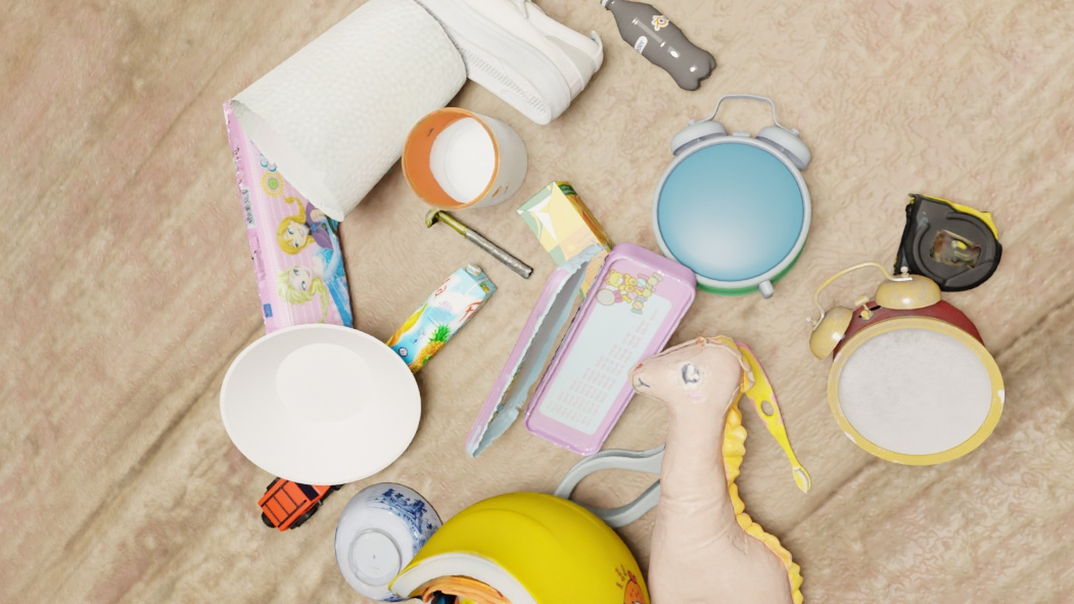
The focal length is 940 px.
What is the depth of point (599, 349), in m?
0.721
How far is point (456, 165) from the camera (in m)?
0.755
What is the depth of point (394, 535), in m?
0.851
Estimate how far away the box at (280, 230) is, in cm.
87.7
